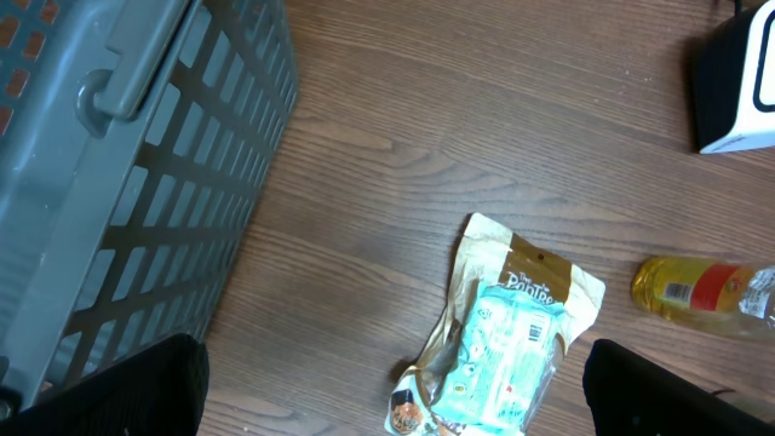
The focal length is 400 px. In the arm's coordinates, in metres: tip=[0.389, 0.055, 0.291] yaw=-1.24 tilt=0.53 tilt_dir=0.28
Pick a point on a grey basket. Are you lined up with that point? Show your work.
Grey basket: pixel (143, 121)
Going straight down, the gripper lands at: (378, 275)
Error right in the image ≈ -0.088 m
Error up in the image ≈ 0.073 m
Image right, in the arm's axes = (cos(yaw), sin(yaw)) = (cos(-1.24), sin(-1.24)) = (0.325, -0.946)
Image up, in the arm's axes = (-sin(yaw), cos(yaw)) = (0.946, 0.325)
Move = error right · image right + error up · image up = -0.088 · (0.325, -0.946) + 0.073 · (0.946, 0.325) = (0.040, 0.107) m
Goal = tip + move = (0.389, 0.055) + (0.040, 0.107) = (0.429, 0.162) m
Length of the move = √(0.040² + 0.107²) = 0.114 m
Lined up (within 0.02 m)? 0.114 ≥ 0.02, so no
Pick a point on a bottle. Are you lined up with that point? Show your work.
Bottle: pixel (709, 294)
Going straight down, the gripper lands at: (378, 275)
Error right in the image ≈ 0.261 m
Error up in the image ≈ -0.008 m
Image right, in the arm's axes = (cos(yaw), sin(yaw)) = (cos(-1.24), sin(-1.24)) = (0.325, -0.946)
Image up, in the arm's axes = (-sin(yaw), cos(yaw)) = (0.946, 0.325)
Move = error right · image right + error up · image up = 0.261 · (0.325, -0.946) + (-0.008) · (0.946, 0.325) = (0.077, -0.250) m
Goal = tip + move = (0.389, 0.055) + (0.077, -0.250) = (0.466, -0.195) m
Length of the move = √(0.077² + (-0.250)²) = 0.262 m
Lined up (within 0.02 m)? 0.262 ≥ 0.02, so no
